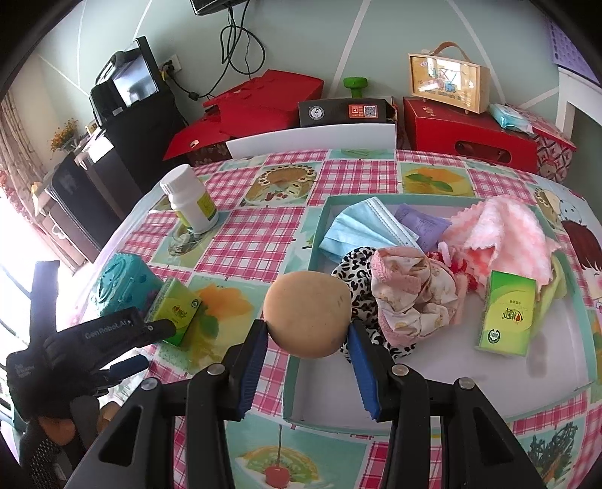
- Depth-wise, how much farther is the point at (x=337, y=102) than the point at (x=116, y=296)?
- The front-to-back separation from the point at (x=116, y=296) back to the point at (x=337, y=102) is 21.4 cm.
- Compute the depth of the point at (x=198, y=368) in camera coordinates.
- The point at (x=198, y=368) has a depth from the camera of 19.7 cm.
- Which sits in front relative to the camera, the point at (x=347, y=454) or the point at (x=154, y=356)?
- Of the point at (x=347, y=454) and the point at (x=154, y=356), the camera is closer to the point at (x=347, y=454).
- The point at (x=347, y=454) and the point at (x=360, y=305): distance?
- Measured in 3D, the distance from the point at (x=347, y=454) to the point at (x=360, y=305) is 11.7 cm.
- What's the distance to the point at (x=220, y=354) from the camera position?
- From the viewpoint of this photo, the point at (x=220, y=354) is 20.2 cm away.
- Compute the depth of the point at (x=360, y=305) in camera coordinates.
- From where the picture was taken, the point at (x=360, y=305) is about 16.6 cm away.
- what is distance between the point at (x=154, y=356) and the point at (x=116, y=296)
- Measured in 3D, the distance from the point at (x=154, y=356) to the point at (x=116, y=296) is 9.1 cm.
